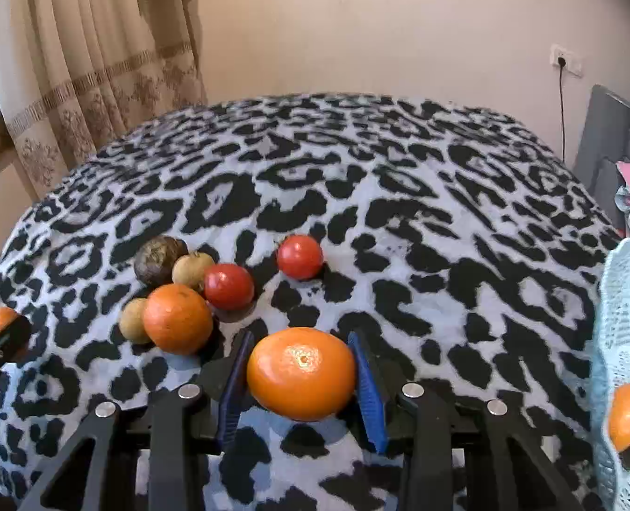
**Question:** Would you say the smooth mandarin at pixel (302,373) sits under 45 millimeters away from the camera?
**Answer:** No

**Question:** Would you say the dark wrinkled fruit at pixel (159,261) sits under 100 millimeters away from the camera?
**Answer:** No

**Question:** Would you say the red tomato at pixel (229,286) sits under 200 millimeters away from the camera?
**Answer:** Yes

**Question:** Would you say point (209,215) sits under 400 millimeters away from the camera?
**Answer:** Yes

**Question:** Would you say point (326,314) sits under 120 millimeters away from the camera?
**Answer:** No

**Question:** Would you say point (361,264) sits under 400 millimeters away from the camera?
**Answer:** Yes

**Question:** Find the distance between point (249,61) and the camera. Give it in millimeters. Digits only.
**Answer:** 952

